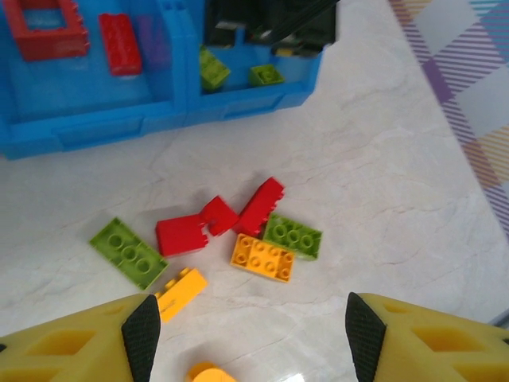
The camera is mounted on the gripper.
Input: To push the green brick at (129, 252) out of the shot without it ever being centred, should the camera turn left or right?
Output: Right.
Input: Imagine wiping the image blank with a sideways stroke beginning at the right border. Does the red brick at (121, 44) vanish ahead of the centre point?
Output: No.
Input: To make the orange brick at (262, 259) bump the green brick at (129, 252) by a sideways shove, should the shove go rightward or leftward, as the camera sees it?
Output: Leftward.
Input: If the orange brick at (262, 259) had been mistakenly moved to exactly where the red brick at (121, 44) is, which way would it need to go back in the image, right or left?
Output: Right.
